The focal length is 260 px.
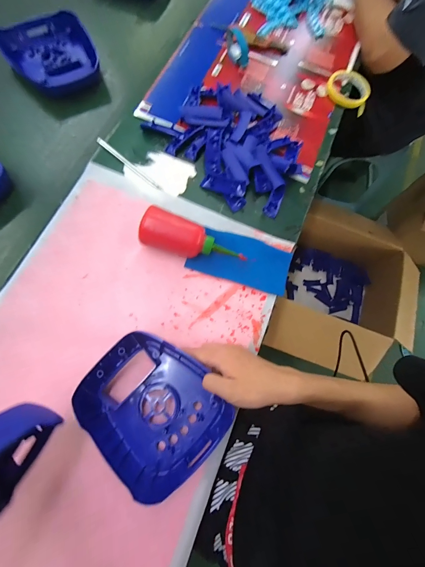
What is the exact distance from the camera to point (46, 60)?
1.775ft

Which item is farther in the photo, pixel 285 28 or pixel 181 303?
pixel 285 28

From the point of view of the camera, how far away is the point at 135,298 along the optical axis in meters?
0.417

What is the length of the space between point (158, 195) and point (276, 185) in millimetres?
219

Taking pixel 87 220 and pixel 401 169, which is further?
pixel 401 169

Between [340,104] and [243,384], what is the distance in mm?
636

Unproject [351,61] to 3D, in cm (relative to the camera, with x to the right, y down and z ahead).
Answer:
(33.6, -53.7, 62.8)

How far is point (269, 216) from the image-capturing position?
18.97 inches

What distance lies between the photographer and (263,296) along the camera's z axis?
43.5 centimetres

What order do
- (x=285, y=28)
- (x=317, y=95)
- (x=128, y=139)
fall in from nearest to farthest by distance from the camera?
(x=128, y=139)
(x=317, y=95)
(x=285, y=28)

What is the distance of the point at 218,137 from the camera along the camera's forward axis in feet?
1.600

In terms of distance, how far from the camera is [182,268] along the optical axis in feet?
1.435

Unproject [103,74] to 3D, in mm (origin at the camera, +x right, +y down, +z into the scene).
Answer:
(-250, -479, 594)

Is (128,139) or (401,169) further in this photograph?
(401,169)

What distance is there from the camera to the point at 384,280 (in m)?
1.073

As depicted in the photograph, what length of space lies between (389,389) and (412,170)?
1846mm

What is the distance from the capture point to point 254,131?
0.518 m

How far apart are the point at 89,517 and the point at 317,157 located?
707 millimetres

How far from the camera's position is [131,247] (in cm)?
44.1

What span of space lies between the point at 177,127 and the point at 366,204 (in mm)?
1278

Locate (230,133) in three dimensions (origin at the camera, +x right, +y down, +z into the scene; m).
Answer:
(0.036, -0.300, 0.519)

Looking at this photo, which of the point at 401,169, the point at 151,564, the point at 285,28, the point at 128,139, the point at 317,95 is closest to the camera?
the point at 151,564

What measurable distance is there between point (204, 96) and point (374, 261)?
3.078 feet
